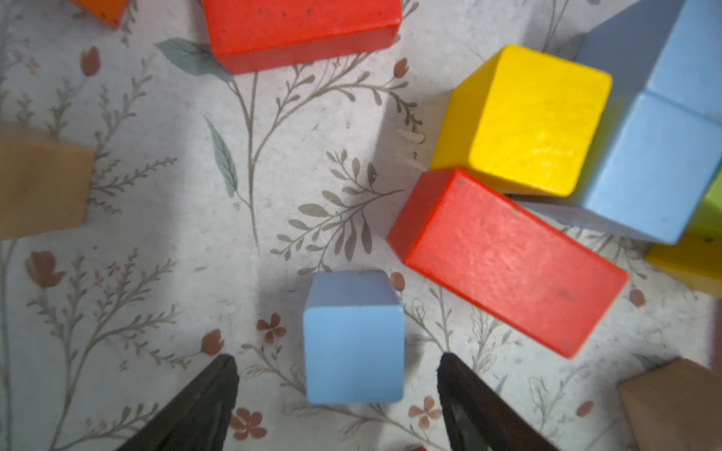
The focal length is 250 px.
How far must the arm move sideways so the gripper is aligned with the small matte sky-blue cube?
Answer:
right by 0.003 m
In the end effector's frame, what's the up/down move from the current aim to the small matte sky-blue cube?
Answer:
up by 0.023 m
Where along the depth axis is the small matte sky-blue cube, counting from the camera?
Answer:
0.076 m
